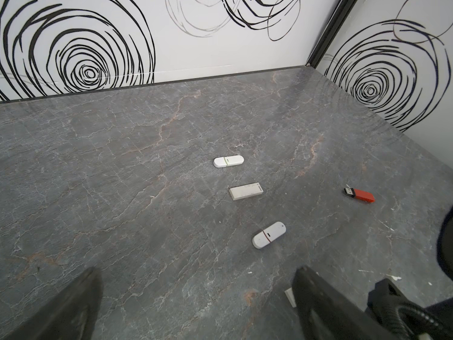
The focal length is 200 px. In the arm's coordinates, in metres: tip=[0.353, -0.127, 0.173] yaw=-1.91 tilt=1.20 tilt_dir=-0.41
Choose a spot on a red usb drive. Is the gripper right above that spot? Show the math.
Red usb drive: at (359, 194)
Where the gripper would land: (168, 319)
Gap right in the image: about 0.336 m
Gap up in the image: about 0.179 m
Image right, in the arm's axes = (cos(yaw), sin(yaw)) = (cos(-1.91), sin(-1.91)) = (-0.333, -0.943)
Image up, in the arm's axes = (-sin(yaw), cos(yaw)) = (0.943, -0.333)
Move = gap right * image right + gap up * image up = 0.336 * (-0.333, -0.943) + 0.179 * (0.943, -0.333) = (0.057, -0.376) m
New position = tip + move = (0.353, -0.127) + (0.057, -0.376) = (0.410, -0.503) m
Length of the move = sqrt(0.057^2 + (-0.376)^2) = 0.380 m
Lined up (within 0.02 m)? 0.380 >= 0.02, so no
